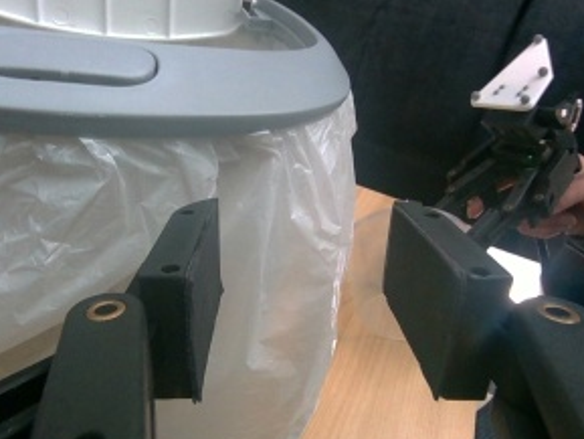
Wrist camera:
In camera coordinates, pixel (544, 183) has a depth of 35 centimetres.
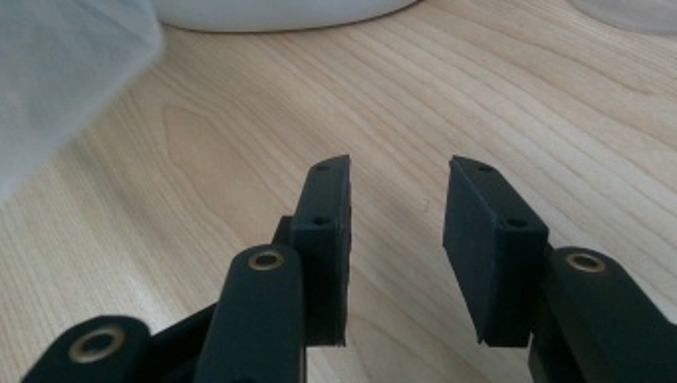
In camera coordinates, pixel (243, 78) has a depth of 20 centimetres.
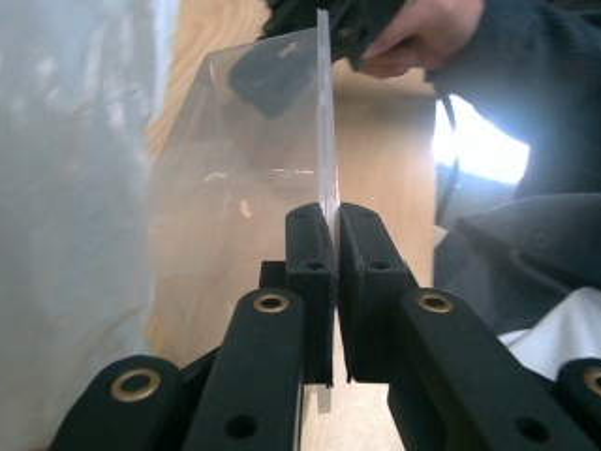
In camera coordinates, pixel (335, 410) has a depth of 20 centimetres.
